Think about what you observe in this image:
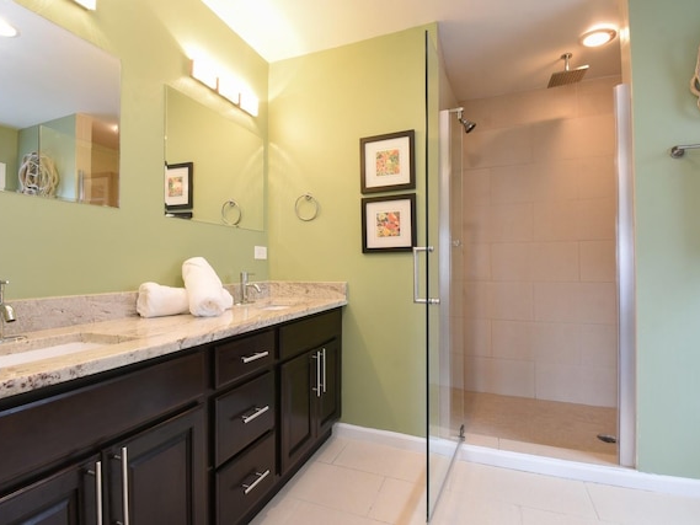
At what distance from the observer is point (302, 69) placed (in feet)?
7.72

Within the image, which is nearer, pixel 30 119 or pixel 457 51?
pixel 30 119

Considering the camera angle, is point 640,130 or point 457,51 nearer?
point 640,130

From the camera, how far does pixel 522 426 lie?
2258 mm

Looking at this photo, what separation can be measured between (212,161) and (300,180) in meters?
0.59

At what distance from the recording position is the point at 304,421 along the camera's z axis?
1.76 metres

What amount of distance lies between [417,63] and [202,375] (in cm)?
207

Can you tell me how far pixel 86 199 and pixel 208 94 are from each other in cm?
97

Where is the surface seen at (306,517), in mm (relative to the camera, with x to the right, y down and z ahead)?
(-188, 1124, 1478)

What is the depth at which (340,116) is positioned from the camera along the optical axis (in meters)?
2.23

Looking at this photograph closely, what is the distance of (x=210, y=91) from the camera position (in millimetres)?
1966

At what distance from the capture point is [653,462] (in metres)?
1.62

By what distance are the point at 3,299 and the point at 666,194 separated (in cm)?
275

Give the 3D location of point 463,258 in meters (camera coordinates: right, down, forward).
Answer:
(0.99, -0.03, 2.88)

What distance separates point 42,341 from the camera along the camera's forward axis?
1090 millimetres

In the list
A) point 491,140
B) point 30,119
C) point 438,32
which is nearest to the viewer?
point 30,119

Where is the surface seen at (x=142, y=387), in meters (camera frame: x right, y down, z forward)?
(-0.57, 0.35, 0.93)

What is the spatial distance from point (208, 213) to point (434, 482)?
6.01 feet

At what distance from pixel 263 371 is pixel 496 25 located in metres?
2.40

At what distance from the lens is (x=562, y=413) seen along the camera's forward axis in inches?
96.8

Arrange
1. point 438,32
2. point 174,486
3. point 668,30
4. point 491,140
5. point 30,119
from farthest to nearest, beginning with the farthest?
point 491,140, point 438,32, point 668,30, point 30,119, point 174,486

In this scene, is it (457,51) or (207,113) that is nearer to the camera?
(207,113)

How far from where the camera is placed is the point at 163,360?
1.00 meters
